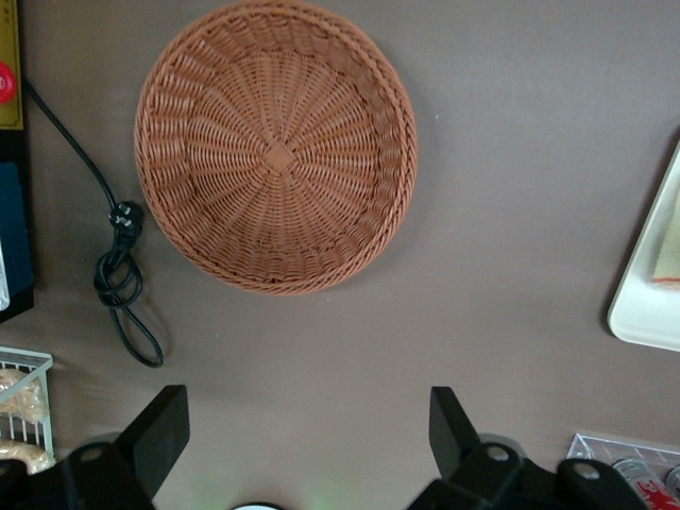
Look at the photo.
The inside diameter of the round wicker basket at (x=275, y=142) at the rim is 27.4 centimetres.
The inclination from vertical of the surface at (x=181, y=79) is 32 deg.
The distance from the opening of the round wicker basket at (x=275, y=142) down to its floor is 4.5 centimetres.
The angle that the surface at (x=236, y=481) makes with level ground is 0 deg.
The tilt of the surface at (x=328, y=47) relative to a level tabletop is 61 deg.
